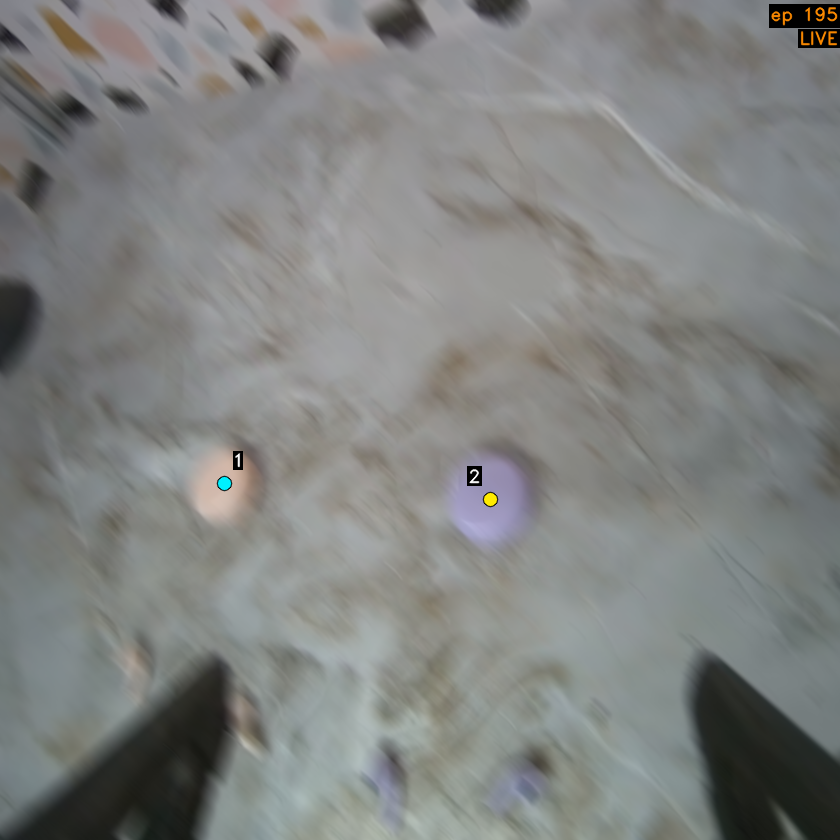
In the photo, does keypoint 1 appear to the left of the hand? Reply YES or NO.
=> YES
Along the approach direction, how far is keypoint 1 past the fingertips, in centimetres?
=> 22.0 centimeters
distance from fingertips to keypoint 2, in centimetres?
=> 17.9 centimeters
